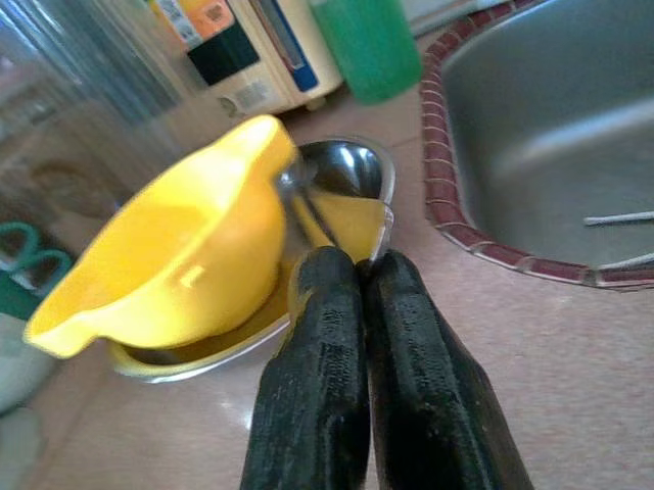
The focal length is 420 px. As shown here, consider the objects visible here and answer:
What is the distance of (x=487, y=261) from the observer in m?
0.155

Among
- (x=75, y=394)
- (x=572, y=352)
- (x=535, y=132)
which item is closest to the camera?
(x=572, y=352)

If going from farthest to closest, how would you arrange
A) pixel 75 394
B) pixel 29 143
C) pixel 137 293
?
1. pixel 29 143
2. pixel 75 394
3. pixel 137 293

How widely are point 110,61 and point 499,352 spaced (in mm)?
280

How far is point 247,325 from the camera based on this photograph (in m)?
0.189

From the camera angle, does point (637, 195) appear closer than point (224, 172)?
No

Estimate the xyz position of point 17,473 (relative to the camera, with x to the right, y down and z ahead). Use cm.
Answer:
(-15.0, 11.1, 19.8)

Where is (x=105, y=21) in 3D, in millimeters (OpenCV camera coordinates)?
(-140, -140, 255)

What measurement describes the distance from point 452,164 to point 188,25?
0.223m

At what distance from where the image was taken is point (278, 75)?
12.47 inches

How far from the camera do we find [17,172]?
252 mm

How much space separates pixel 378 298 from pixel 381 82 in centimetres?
26.1

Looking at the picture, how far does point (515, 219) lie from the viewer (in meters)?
0.349

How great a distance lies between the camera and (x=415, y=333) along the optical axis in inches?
2.59

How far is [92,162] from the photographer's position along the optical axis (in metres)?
0.277

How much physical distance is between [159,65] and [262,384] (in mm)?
279

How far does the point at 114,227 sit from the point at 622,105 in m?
0.427

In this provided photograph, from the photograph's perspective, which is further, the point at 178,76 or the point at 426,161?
the point at 178,76

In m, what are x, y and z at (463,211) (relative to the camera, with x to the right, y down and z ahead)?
(0.064, -0.016, 0.195)

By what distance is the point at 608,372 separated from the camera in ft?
0.359

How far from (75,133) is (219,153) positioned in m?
0.117

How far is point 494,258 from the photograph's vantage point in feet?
0.508

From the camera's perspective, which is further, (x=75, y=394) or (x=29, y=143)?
(x=29, y=143)
